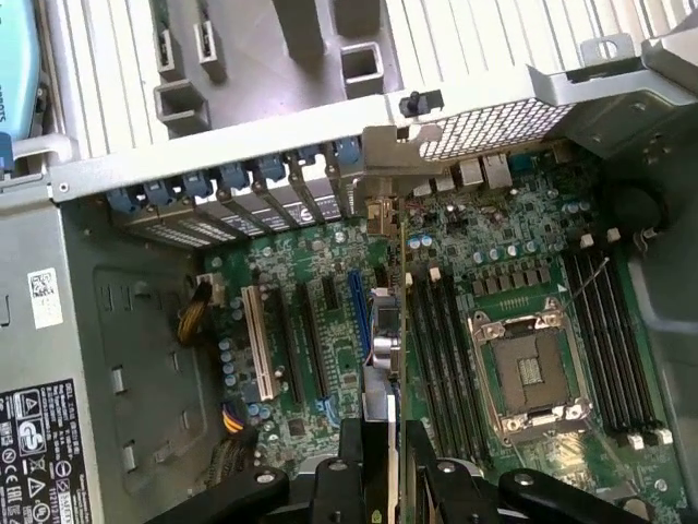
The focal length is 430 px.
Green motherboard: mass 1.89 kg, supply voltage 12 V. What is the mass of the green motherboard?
The green motherboard has a mass of 1.89 kg.
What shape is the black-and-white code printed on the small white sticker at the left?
The code on the sticker is square.
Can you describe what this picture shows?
A black gripper reaches into an open metal computer case with a green motherboard, memory slots, expansion slots and a processor socket, while a ridged whitish surface and part of a blue object lie beyond the case.
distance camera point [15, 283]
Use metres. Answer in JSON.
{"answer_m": 0.196}
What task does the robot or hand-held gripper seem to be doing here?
It seems to be working inside an open computer case, possibly handling a part over the motherboard.
